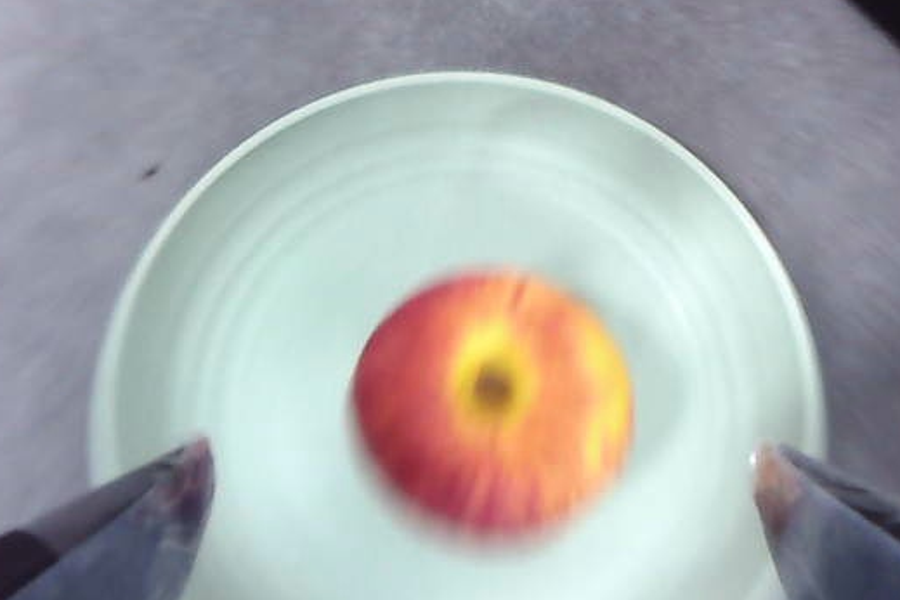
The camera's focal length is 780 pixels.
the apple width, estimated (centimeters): 6
